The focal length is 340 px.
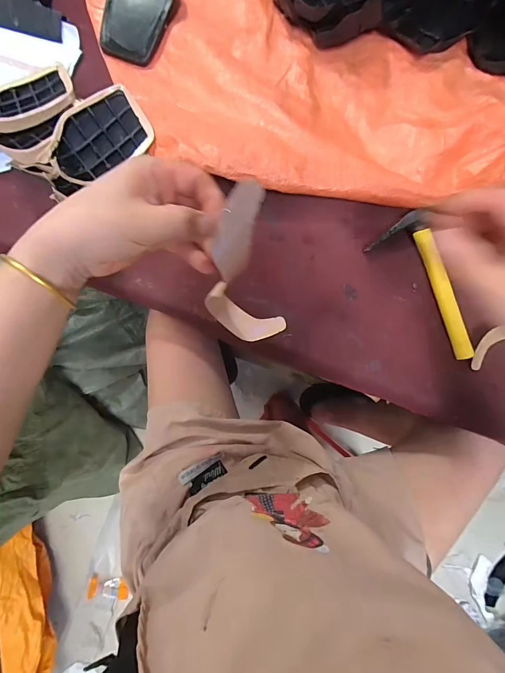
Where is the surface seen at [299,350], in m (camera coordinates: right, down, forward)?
(0.061, 0.018, 0.435)

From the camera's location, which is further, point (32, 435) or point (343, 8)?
point (32, 435)

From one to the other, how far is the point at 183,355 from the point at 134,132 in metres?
0.293

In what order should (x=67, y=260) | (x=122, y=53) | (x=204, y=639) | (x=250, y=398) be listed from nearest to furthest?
(x=204, y=639), (x=67, y=260), (x=122, y=53), (x=250, y=398)

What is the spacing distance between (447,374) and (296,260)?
243 millimetres

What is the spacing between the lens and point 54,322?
248mm

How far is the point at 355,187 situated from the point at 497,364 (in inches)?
11.06

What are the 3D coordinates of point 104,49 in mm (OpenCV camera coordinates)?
(-203, -394, 460)

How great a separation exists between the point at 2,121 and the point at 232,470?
20.27 inches

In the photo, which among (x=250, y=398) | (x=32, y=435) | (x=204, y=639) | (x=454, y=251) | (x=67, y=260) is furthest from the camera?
(x=250, y=398)

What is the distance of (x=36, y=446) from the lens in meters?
0.628

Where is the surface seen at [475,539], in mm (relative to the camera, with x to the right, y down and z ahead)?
(688, 627, 1039)

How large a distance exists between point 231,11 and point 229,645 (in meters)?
0.675

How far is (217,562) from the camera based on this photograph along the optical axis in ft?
0.769

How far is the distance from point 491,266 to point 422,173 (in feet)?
0.870

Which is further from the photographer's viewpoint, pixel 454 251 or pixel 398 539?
pixel 398 539

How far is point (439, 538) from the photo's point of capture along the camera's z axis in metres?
0.470

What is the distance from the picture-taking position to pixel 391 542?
415 millimetres

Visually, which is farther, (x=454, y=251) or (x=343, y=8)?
(x=343, y=8)

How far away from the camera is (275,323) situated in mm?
433

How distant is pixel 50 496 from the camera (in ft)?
2.213

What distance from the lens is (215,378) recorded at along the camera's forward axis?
516 millimetres

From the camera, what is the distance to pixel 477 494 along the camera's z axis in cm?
48.3
